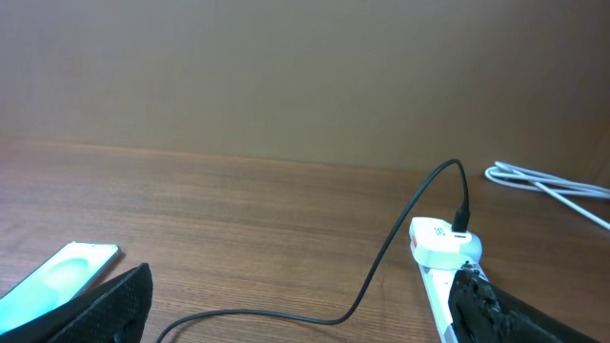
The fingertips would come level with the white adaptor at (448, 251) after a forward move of 7 inches.
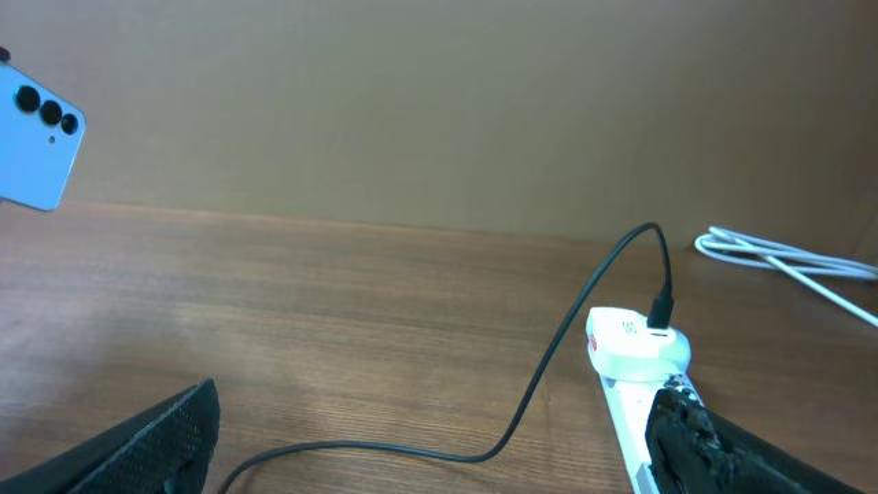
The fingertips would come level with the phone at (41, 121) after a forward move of 7 inches.
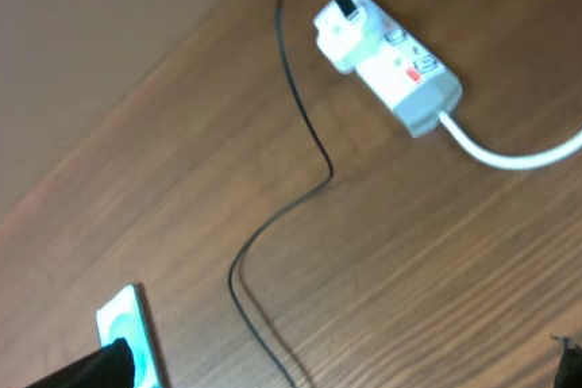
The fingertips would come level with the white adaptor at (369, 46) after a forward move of 16 inches.
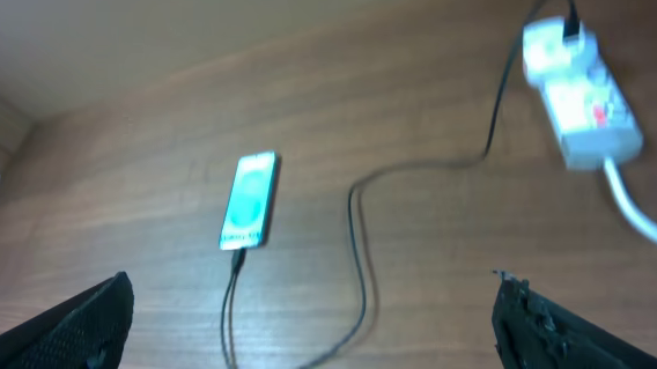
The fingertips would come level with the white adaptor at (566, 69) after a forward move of 14 inches.
